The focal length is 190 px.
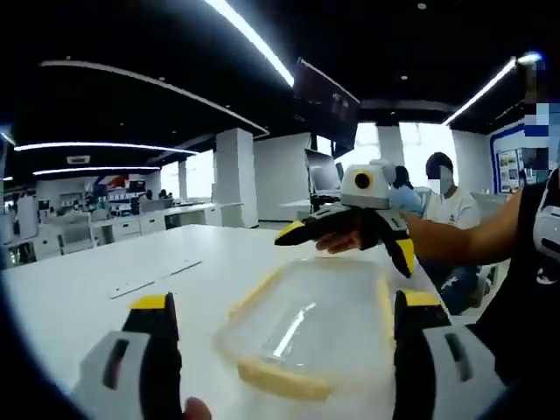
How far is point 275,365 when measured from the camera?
149 millimetres

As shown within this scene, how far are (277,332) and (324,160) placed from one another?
95.0 cm

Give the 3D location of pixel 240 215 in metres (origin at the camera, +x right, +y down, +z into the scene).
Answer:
(-1.018, 0.151, 4.144)

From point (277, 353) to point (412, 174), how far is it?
5108mm

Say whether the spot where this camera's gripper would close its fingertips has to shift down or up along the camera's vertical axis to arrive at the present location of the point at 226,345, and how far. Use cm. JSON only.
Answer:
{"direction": "down", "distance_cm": 12.2}

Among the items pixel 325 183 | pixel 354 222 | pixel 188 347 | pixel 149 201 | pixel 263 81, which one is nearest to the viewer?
pixel 188 347

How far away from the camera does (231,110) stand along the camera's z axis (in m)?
3.189

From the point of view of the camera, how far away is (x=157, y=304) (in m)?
0.072

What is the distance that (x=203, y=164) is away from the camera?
5.311m

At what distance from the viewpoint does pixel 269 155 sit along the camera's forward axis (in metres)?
4.984

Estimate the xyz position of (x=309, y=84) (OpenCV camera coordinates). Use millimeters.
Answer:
(118, -600, 740)

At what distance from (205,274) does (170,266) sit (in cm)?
12.8

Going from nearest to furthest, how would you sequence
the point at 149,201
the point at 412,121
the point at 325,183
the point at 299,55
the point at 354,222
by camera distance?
the point at 354,222 → the point at 325,183 → the point at 299,55 → the point at 149,201 → the point at 412,121

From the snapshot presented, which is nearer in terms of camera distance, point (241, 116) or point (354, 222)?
point (354, 222)

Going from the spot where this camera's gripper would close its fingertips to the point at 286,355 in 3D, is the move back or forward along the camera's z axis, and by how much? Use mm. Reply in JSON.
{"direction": "forward", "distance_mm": 39}

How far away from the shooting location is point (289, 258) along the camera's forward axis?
49.0 cm

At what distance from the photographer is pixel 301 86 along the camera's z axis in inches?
28.22

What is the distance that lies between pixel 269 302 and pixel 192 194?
19.799 feet

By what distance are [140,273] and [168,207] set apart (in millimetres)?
3843

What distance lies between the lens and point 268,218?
5099 mm

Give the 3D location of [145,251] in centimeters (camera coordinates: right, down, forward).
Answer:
(-51.9, 15.9, 53.3)

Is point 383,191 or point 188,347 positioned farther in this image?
point 383,191

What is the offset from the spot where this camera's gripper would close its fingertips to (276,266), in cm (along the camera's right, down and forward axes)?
(-1.7, 9.1, 31.7)

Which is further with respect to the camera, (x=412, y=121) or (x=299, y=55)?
(x=412, y=121)

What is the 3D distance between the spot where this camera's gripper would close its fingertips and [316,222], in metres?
0.143

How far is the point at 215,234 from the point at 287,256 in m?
0.457

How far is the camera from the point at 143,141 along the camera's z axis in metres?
3.585
